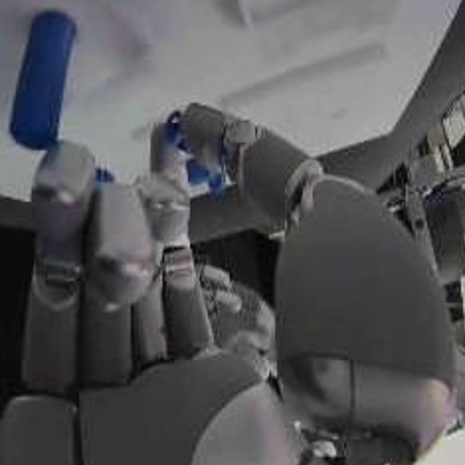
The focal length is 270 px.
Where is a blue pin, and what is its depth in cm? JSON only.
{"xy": [46, 82], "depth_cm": 6.9}
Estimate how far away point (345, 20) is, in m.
0.102
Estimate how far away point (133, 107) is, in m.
0.159
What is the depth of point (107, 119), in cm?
16.3
